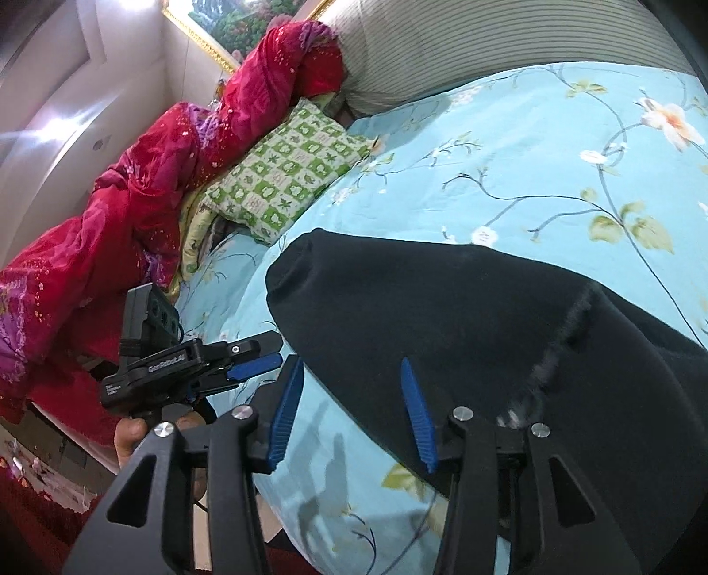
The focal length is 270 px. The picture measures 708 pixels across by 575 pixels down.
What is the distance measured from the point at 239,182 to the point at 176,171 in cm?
14.6

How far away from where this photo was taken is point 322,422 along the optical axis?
0.660 ft

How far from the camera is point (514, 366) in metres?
0.131

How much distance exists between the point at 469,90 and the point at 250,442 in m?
0.569

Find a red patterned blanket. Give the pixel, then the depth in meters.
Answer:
(146, 186), 0.412 meters

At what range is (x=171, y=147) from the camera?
0.414m

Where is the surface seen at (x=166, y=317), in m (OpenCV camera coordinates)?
(-0.194, 0.028, 0.237)

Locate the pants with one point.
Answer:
(465, 319)

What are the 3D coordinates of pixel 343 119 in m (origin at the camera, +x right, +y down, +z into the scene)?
(-0.022, -0.517, 0.699)

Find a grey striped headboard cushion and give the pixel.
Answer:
[465,40]

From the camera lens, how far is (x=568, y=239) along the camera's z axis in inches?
6.21

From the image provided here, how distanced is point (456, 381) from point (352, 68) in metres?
0.723

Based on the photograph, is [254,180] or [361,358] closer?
[361,358]

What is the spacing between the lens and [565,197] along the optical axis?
0.577 feet

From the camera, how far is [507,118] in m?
0.280

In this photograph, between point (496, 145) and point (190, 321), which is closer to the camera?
point (496, 145)

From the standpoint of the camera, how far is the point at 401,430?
0.155m

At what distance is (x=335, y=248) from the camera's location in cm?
29.6

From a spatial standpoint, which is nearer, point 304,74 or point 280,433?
point 280,433

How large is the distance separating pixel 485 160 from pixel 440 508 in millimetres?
347
